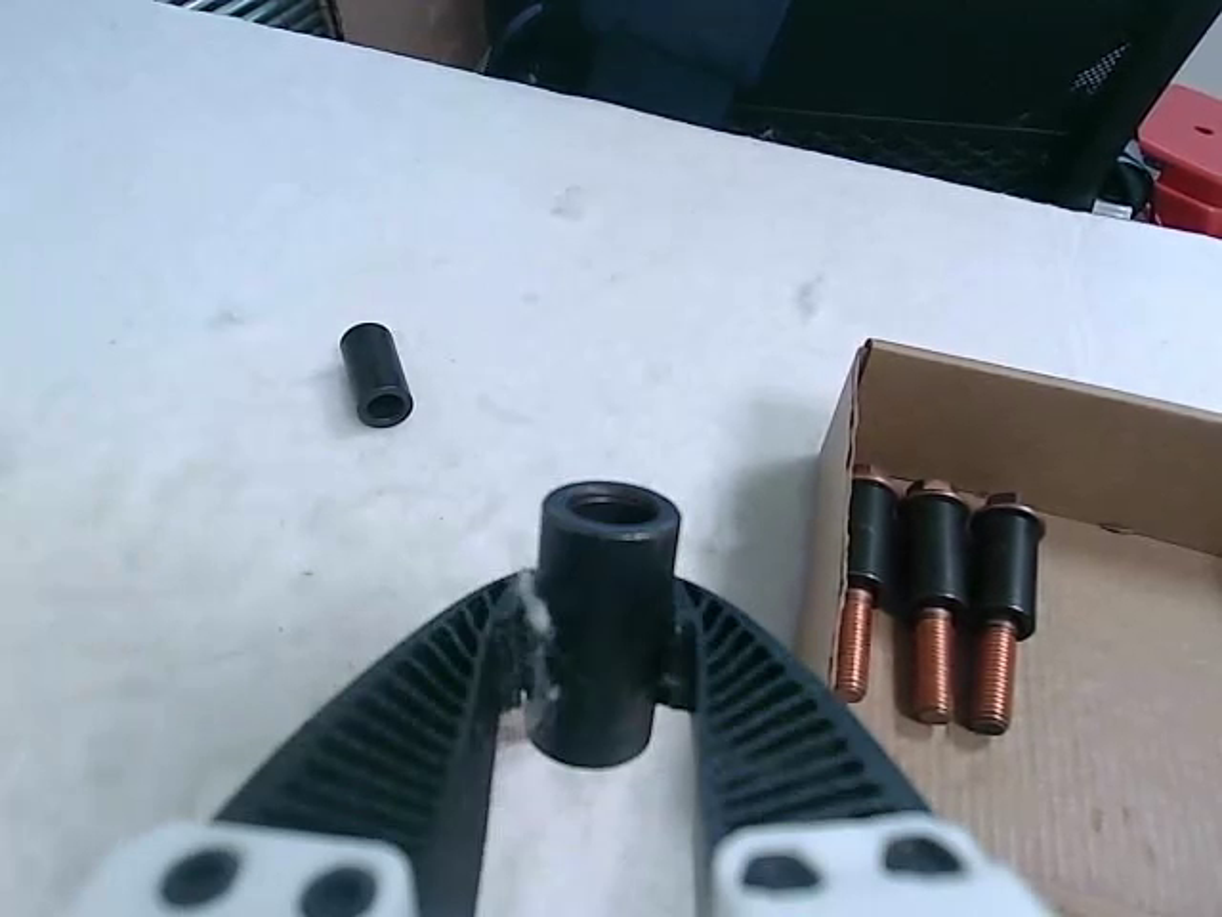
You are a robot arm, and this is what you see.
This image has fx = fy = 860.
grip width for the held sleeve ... 2 cm.
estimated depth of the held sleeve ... 12 cm.
